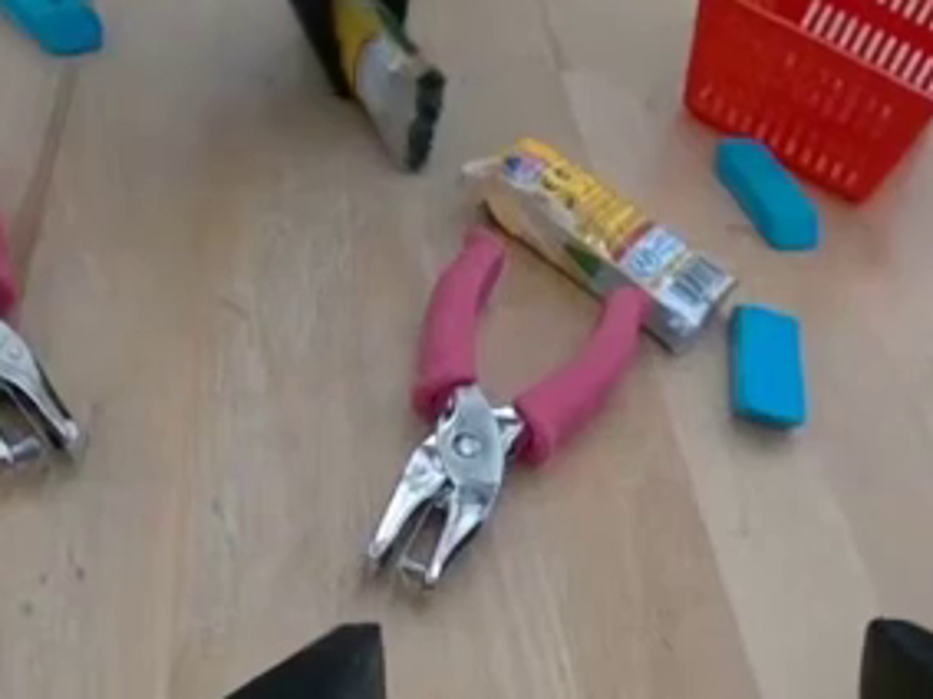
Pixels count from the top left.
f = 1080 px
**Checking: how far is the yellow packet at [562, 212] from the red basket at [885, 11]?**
Approximately 25.7 centimeters.

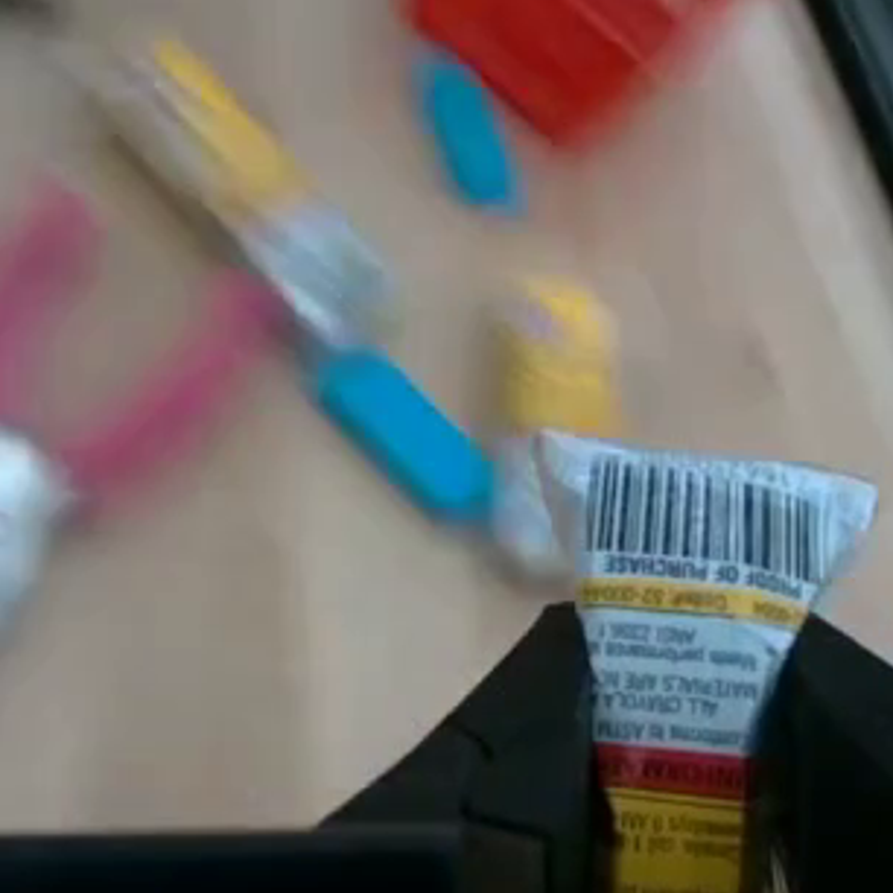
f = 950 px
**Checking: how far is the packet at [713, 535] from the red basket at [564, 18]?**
Approximately 27.0 centimeters.

